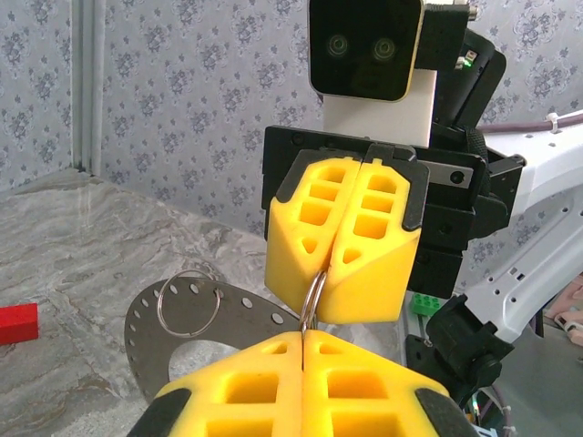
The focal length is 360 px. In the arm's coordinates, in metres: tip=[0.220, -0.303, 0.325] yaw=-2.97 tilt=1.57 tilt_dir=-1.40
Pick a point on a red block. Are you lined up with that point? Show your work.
Red block: pixel (19, 320)
Spot straight below the gripper: below the image
Offset right in the image ≈ -0.244 m
Offset up in the image ≈ 0.226 m
Image right, in the arm's axes = (cos(yaw), sin(yaw)) = (cos(-2.97), sin(-2.97)) = (-0.985, -0.171)
Image up, in the arm's axes = (-sin(yaw), cos(yaw)) = (0.171, -0.985)
Move = offset right × image right + offset up × image up = -0.244 × (-0.985, -0.171) + 0.226 × (0.171, -0.985) = (0.279, -0.181) m
Goal = tip + move = (0.220, -0.303) + (0.279, -0.181) = (0.499, -0.484) m
Distance to move = √(0.279² + (-0.181)²) = 0.333 m
Lined up (within 0.02 m)? 0.333 ≥ 0.02, so no
